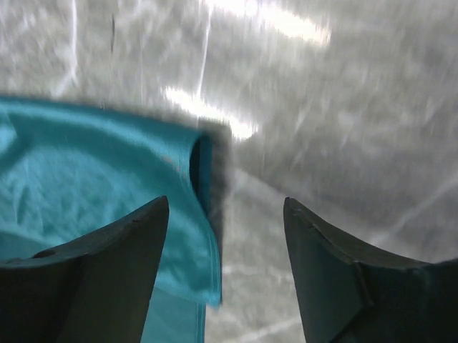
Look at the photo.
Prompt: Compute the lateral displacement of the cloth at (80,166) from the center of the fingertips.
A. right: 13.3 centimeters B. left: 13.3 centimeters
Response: B.

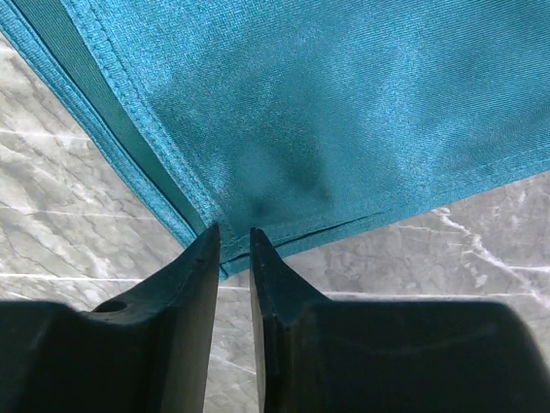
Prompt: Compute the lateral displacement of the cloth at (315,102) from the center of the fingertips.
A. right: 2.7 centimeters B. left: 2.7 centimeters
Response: A.

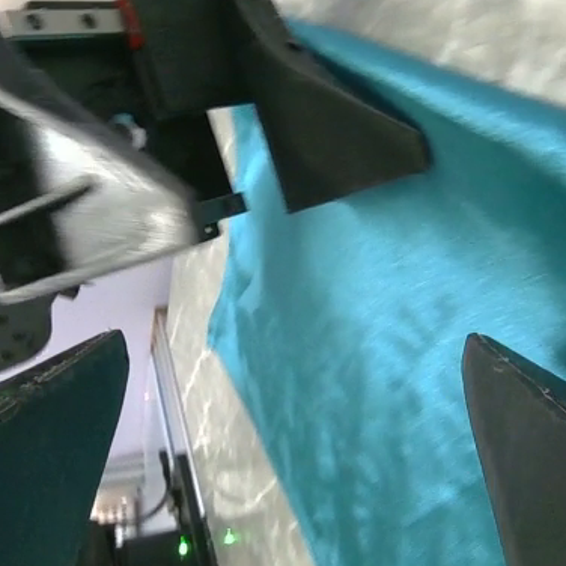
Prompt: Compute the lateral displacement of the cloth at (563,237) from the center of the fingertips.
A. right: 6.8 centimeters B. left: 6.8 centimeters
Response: A.

